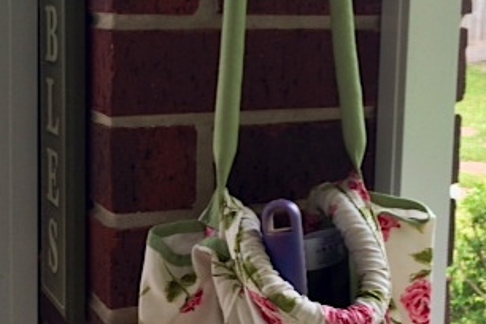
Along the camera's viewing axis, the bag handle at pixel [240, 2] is 93.5 centimetres out.
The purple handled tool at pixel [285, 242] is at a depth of 90.7 centimetres.
